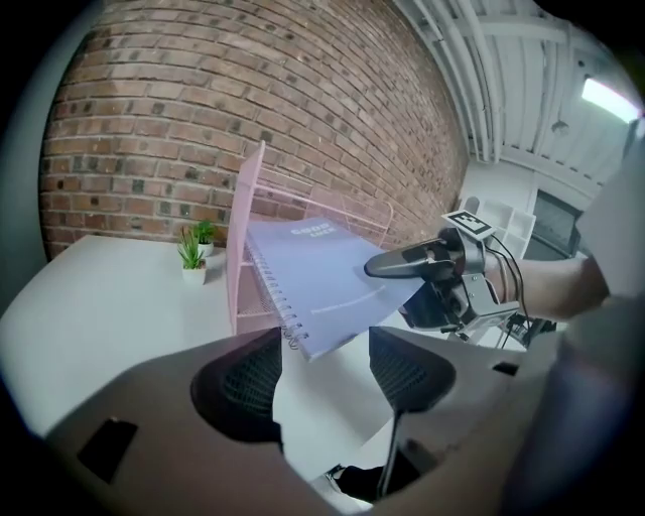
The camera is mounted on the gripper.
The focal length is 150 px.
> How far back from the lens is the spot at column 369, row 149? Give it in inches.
24.9 inches
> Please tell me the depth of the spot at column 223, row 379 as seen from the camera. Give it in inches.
1.6 inches
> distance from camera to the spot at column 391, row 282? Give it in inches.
6.7 inches
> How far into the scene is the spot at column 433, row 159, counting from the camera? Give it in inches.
38.9 inches
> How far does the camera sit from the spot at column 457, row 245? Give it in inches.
5.9 inches
